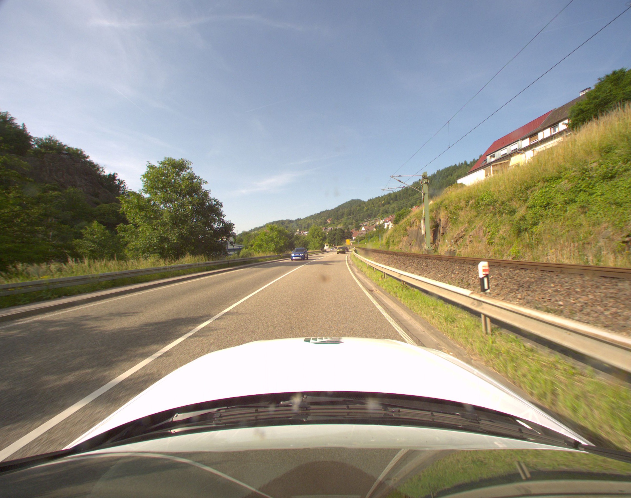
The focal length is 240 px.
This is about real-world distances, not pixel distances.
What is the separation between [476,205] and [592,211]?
829 centimetres

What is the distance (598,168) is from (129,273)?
19.4 meters

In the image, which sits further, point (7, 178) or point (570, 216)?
point (7, 178)

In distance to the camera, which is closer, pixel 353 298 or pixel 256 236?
pixel 353 298

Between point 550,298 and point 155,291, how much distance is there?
10.5 meters

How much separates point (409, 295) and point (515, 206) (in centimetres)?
1077

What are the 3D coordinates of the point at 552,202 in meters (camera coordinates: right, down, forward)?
(10.56, -2.01, 10.73)

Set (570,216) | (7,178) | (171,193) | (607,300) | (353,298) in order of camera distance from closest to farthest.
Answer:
(607,300)
(353,298)
(570,216)
(171,193)
(7,178)

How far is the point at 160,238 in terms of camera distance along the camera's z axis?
16593mm

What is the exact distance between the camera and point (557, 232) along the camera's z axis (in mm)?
10149

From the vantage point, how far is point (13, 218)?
1999cm

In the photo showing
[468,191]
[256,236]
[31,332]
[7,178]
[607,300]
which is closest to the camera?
[607,300]

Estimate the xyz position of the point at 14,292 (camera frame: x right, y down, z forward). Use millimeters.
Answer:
(-8246, 1197, 6374)

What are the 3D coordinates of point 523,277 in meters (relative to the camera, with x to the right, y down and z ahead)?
(4.75, 0.68, 5.51)

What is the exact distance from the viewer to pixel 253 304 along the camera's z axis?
6.25 meters

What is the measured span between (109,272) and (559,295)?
13.6 m

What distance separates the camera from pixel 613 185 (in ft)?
28.7

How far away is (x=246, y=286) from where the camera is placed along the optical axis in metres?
9.23

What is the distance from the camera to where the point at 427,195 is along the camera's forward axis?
72.5 feet

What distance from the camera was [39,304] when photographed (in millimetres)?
5836

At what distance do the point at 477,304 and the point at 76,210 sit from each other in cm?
10935

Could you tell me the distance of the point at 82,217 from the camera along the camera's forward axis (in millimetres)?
77284

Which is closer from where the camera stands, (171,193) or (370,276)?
(370,276)
